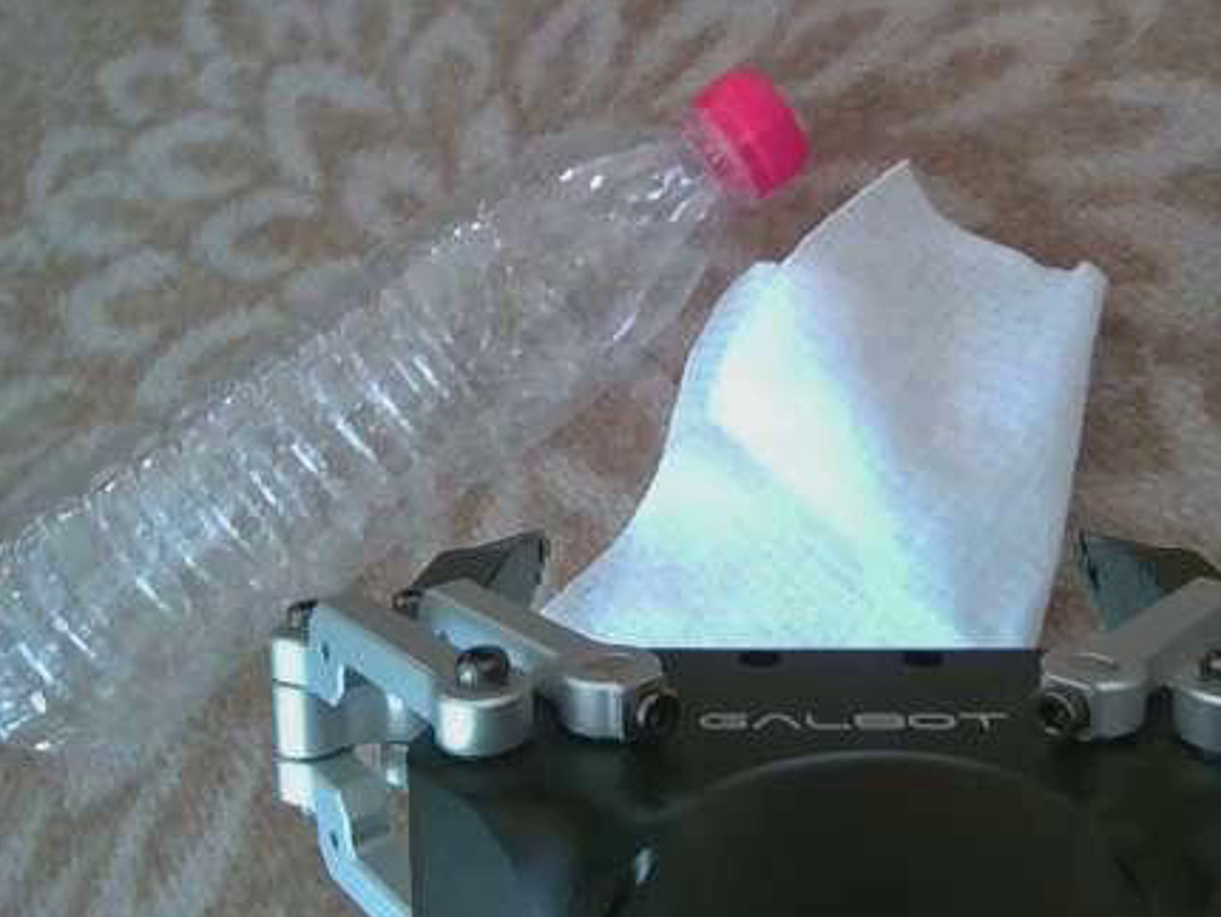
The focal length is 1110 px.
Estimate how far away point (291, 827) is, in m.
0.262
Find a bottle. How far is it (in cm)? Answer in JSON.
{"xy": [86, 631], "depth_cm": 23.9}
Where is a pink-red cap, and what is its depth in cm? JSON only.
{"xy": [751, 132], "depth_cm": 27.9}
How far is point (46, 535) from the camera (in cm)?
24.4
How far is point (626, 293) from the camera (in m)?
0.289
